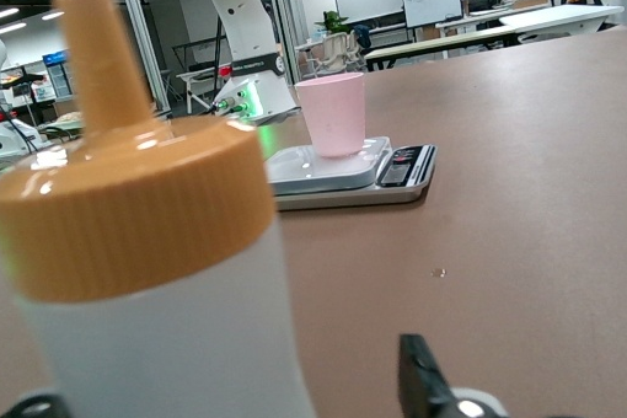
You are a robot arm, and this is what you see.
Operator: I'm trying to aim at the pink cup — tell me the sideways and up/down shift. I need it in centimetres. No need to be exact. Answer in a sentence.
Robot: Before approaching the pink cup, the arm must first move 4 cm right and 10 cm up.
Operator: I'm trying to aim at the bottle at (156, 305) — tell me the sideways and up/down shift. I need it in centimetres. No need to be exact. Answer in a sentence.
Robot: Before approaching the bottle at (156, 305), the arm must first move 1 cm left and 5 cm up.
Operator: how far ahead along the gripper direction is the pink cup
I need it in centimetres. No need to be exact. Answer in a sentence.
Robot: For the fingertips to be even with the pink cup, the arm must advance 35 cm.
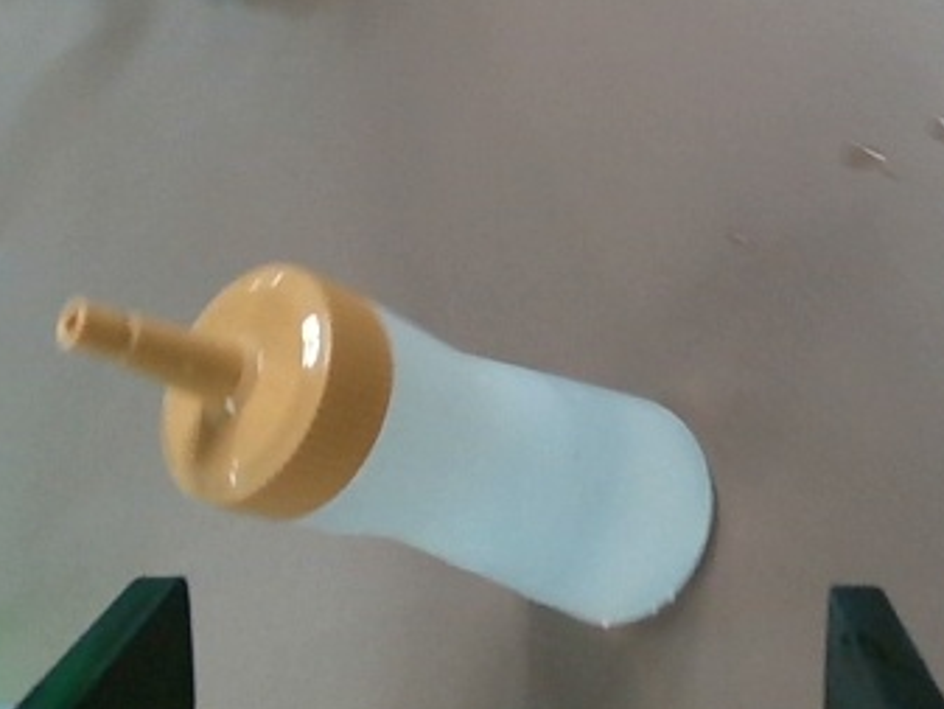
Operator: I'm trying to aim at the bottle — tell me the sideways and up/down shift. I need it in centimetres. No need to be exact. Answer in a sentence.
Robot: Before approaching the bottle, the arm must first move 4 cm left and 1 cm up.
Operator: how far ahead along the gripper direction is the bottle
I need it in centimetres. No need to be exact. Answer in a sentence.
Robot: For the fingertips to be even with the bottle, the arm must advance 5 cm.
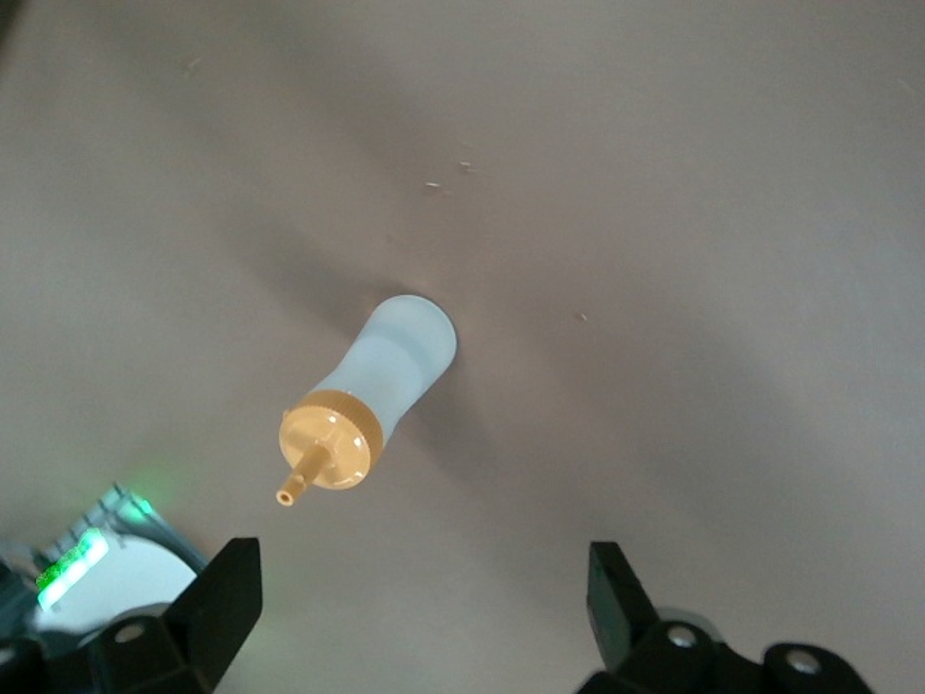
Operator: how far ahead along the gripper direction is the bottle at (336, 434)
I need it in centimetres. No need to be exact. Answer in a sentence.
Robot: For the fingertips to be even with the bottle, the arm must advance 13 cm.
